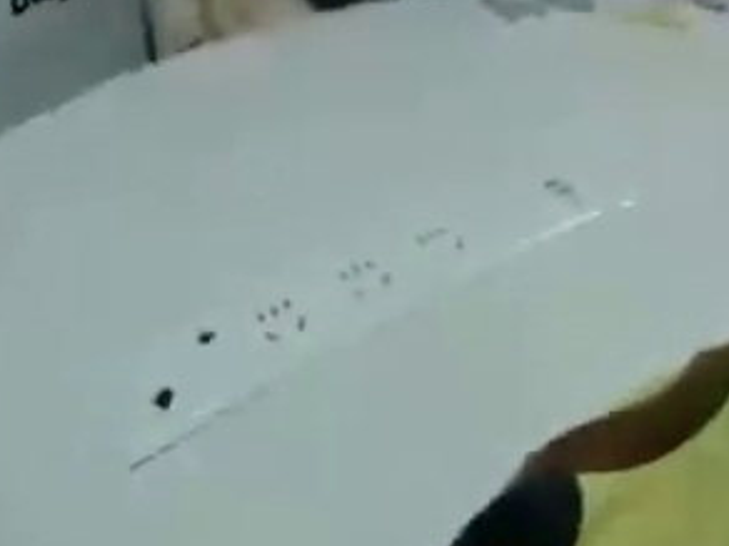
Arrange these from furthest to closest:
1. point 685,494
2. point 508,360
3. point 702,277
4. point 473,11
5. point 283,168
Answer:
point 473,11 > point 283,168 > point 702,277 > point 508,360 > point 685,494

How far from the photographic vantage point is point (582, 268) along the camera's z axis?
0.23 m

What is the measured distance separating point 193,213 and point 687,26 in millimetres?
775

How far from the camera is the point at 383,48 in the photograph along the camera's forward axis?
1.775ft

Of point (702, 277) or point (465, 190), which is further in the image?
point (465, 190)

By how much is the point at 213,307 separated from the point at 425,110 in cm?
22.9

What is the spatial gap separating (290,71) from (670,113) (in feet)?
1.18

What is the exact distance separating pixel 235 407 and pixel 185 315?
6.5cm

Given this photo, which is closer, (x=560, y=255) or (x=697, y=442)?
(x=697, y=442)

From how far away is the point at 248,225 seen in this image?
29.4cm

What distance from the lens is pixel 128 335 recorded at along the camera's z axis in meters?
0.24

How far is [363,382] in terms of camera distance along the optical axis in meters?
0.20

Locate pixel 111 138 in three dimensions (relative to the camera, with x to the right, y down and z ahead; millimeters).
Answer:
(-248, -127, 452)

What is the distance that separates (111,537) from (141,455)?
0.116ft

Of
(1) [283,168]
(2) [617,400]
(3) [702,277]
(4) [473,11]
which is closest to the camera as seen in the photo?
(2) [617,400]

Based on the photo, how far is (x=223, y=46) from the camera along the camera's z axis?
64.9 cm

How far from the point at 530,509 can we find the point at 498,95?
0.35m

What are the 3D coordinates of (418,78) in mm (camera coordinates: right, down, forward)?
(39, -173, 452)

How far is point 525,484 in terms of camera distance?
146 millimetres

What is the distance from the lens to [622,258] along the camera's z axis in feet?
0.77

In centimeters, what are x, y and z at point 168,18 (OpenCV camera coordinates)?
(-49.5, -57.5, 107.5)

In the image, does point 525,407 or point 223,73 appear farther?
point 223,73

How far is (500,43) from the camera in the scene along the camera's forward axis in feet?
1.75
